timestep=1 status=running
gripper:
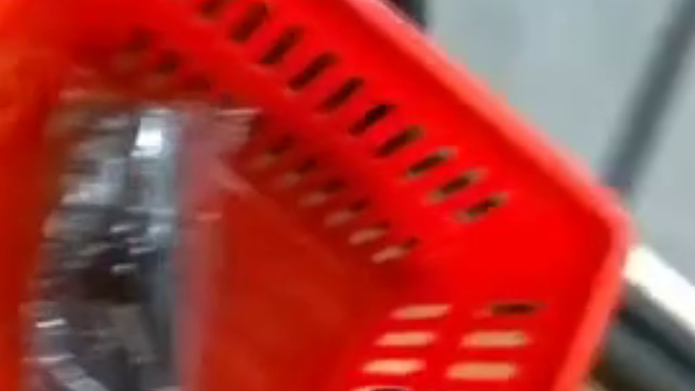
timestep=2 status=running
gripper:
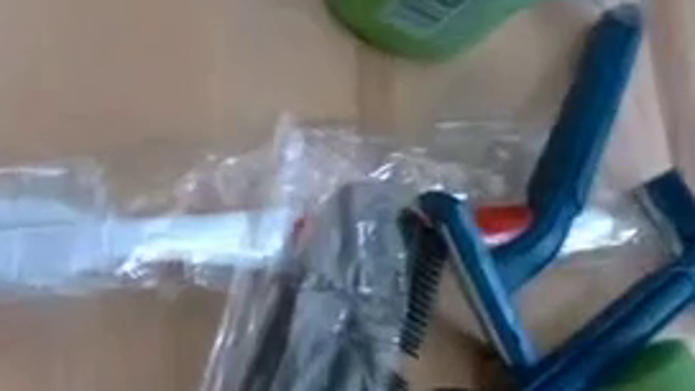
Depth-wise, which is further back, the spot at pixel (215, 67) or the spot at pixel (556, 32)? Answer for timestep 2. The spot at pixel (556, 32)
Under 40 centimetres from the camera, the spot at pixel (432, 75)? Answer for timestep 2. Yes
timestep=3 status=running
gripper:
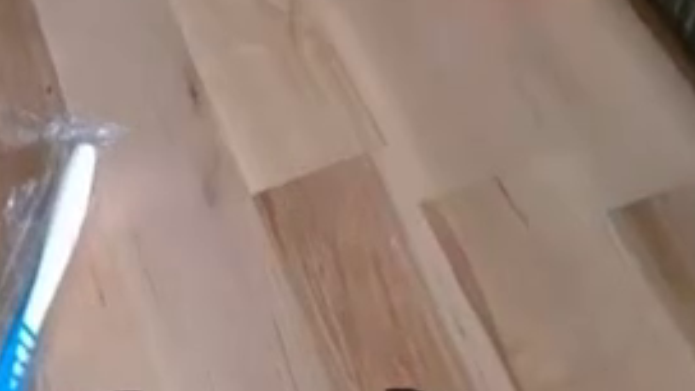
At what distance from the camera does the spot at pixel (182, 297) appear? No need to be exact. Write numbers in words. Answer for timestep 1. Fifteen centimetres
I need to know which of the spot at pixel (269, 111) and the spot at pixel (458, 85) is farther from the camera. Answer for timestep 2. The spot at pixel (458, 85)
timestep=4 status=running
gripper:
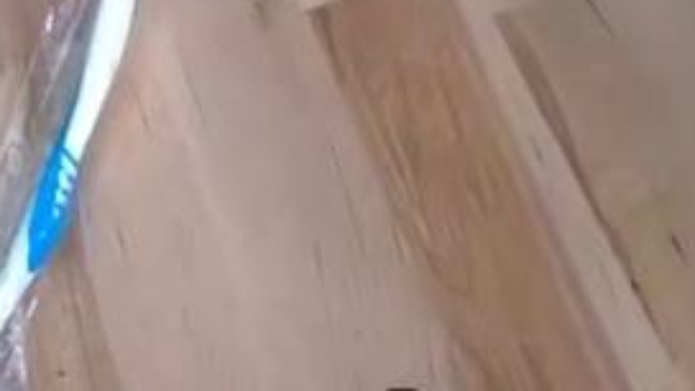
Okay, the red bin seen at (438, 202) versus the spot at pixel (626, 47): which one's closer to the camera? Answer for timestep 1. The red bin seen at (438, 202)
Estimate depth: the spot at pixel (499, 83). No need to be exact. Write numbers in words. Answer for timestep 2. Twenty-one centimetres
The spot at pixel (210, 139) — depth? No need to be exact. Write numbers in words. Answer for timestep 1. Sixteen centimetres
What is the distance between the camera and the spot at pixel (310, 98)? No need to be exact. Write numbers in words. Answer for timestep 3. Twenty-seven centimetres
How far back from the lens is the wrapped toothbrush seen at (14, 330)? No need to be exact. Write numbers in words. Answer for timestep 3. Twenty-one centimetres
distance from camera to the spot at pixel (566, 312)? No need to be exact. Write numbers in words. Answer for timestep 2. Nineteen centimetres
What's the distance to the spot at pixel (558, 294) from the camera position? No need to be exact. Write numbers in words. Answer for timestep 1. Sixteen centimetres
